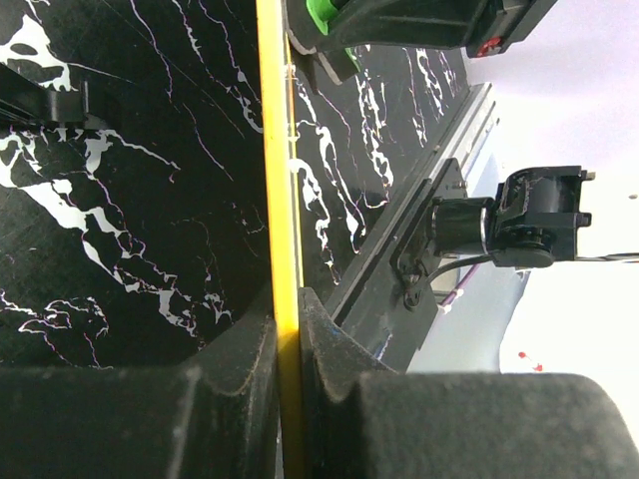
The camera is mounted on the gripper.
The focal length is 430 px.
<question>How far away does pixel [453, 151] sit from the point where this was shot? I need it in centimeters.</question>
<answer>Looks like 55.9 centimeters.</answer>
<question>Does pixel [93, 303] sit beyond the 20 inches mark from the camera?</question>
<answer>No</answer>
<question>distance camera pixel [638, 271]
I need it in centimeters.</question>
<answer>Pixel [638, 271] sits about 81.6 centimeters away.</answer>
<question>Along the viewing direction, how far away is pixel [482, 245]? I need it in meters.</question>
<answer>Its depth is about 0.445 meters.</answer>
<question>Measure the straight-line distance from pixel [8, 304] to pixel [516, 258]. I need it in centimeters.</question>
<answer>It comes to 40.1 centimeters.</answer>
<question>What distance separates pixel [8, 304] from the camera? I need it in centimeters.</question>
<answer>The camera is 17.2 centimeters from pixel [8, 304].</answer>
